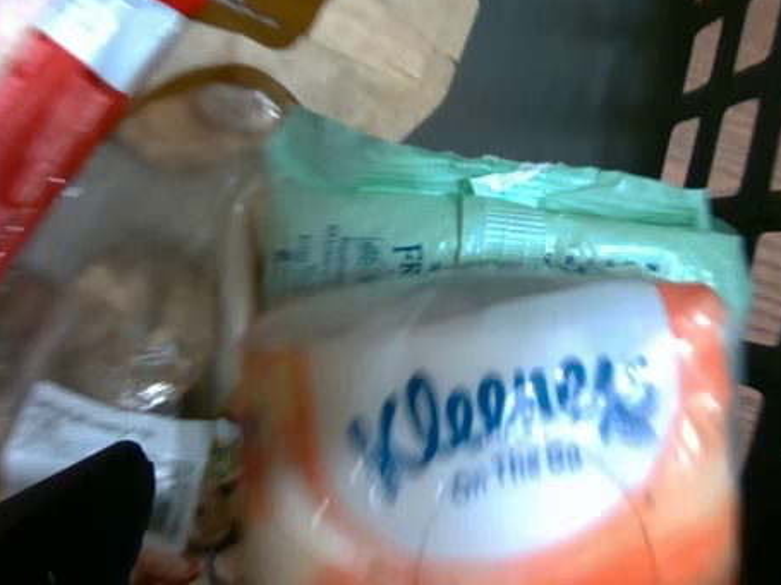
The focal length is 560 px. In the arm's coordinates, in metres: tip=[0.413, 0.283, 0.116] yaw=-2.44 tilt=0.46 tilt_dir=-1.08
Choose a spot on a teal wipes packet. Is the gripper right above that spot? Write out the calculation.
Teal wipes packet: at (376, 210)
Where the gripper would land: (414, 404)
Error right in the picture: about -0.010 m
Error up in the picture: about 0.044 m
Picture right, in the arm's axes = (cos(yaw), sin(yaw)) = (cos(-2.44), sin(-2.44)) = (-0.764, -0.645)
Picture up, in the arm's axes = (-sin(yaw), cos(yaw)) = (0.645, -0.764)
Move = error right * picture right + error up * picture up = -0.010 * (-0.764, -0.645) + 0.044 * (0.645, -0.764) = (0.036, -0.027) m
Goal = tip + move = (0.413, 0.283) + (0.036, -0.027) = (0.449, 0.256) m
Distance to move = sqrt(0.036^2 + (-0.027)^2) = 0.045 m
Lined up (within 0.02 m)? 0.045 >= 0.02, so no
